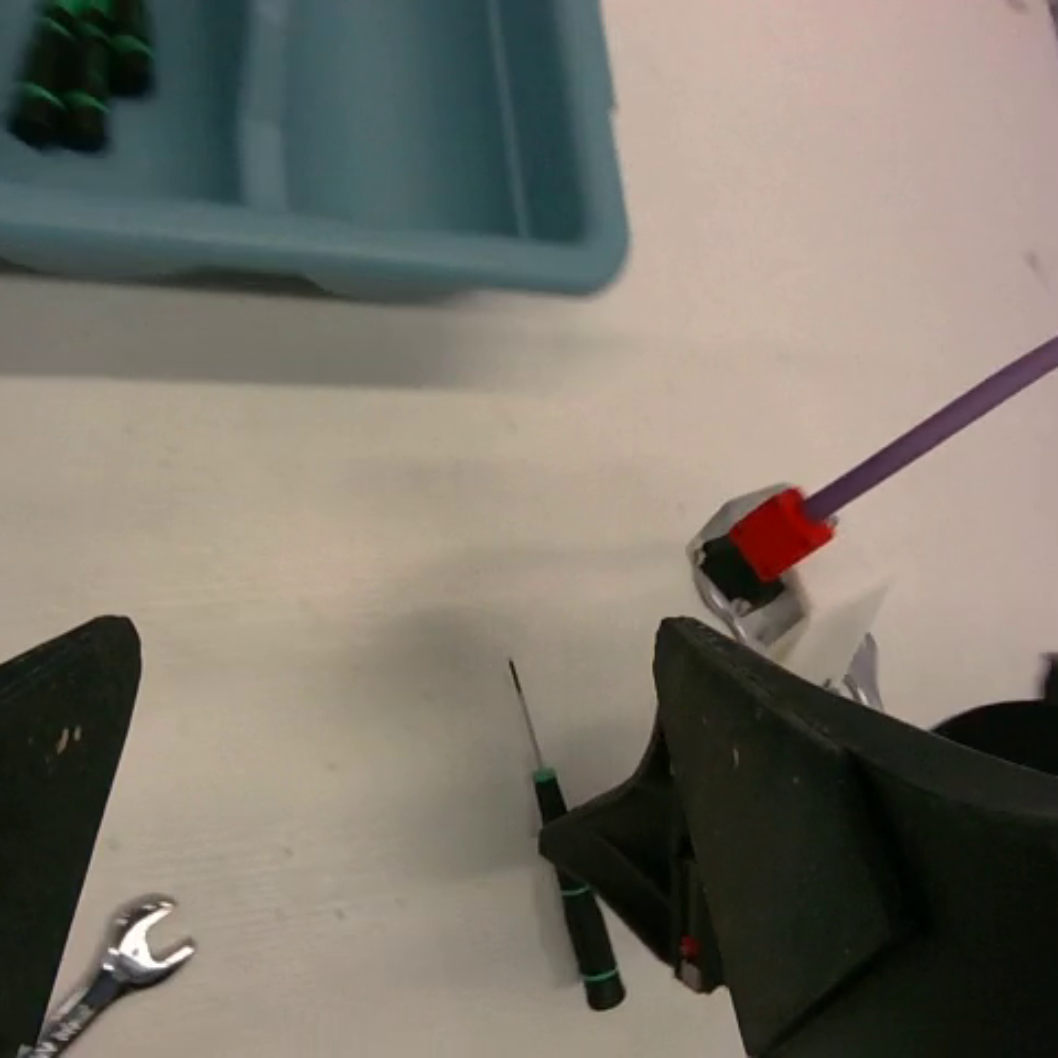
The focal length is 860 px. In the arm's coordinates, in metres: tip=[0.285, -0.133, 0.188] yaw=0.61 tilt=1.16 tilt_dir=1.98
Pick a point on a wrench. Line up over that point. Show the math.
Wrench: pixel (128, 968)
Where the gripper would land: (192, 692)
Offset right in the image ≈ -0.017 m
Offset up in the image ≈ -0.096 m
Image right, in the arm's axes = (cos(yaw), sin(yaw)) = (cos(0.61), sin(0.61)) = (0.820, 0.573)
Image up, in the arm's axes = (-sin(yaw), cos(yaw)) = (-0.573, 0.820)
Move = offset right · image right + offset up · image up = -0.017 · (0.820, 0.573) + (-0.096) · (-0.573, 0.820) = (0.041, -0.088) m
Target = tip + move = (0.285, -0.133) + (0.041, -0.088) = (0.326, -0.221) m
Distance to move = √(0.041² + (-0.088)²) = 0.097 m
Lined up to begin with (within 0.02 m)? 0.097 ≥ 0.02, so no
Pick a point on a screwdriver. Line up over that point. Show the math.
Screwdriver: pixel (585, 920)
Where the gripper would land: (192, 692)
Offset right in the image ≈ 0.164 m
Offset up in the image ≈ -0.093 m
Image right, in the arm's axes = (cos(yaw), sin(yaw)) = (cos(0.61), sin(0.61)) = (0.820, 0.573)
Image up, in the arm's axes = (-sin(yaw), cos(yaw)) = (-0.573, 0.820)
Move = offset right · image right + offset up · image up = 0.164 · (0.820, 0.573) + (-0.093) · (-0.573, 0.820) = (0.188, 0.018) m
Target = tip + move = (0.285, -0.133) + (0.188, 0.018) = (0.473, -0.115) m
Distance to move = √(0.188² + 0.018²) = 0.189 m
Lined up to begin with (within 0.02 m)? 0.189 ≥ 0.02, so no
